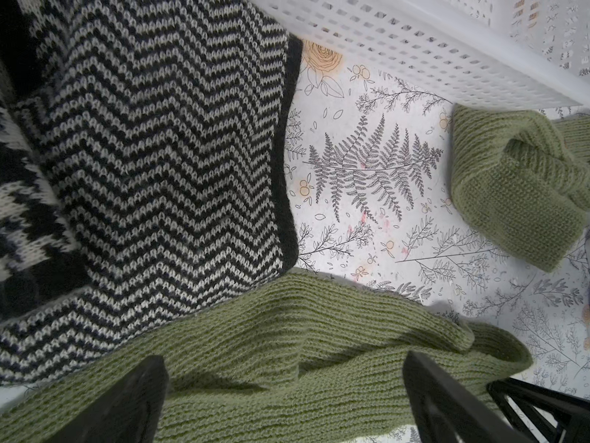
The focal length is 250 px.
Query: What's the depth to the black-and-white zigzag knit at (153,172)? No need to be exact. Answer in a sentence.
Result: In this image, the depth of the black-and-white zigzag knit at (153,172) is roughly 0.14 m.
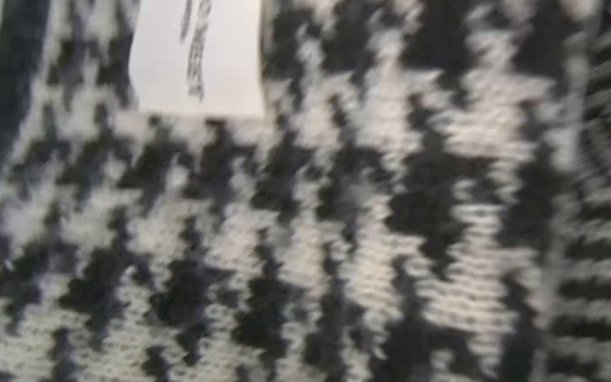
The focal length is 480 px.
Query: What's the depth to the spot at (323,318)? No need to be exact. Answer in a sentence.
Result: In this image, the depth of the spot at (323,318) is roughly 0.09 m.
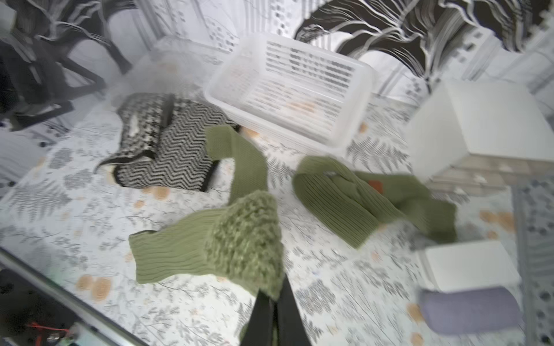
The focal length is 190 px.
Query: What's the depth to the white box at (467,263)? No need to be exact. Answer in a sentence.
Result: In this image, the depth of the white box at (467,263) is roughly 0.34 m.
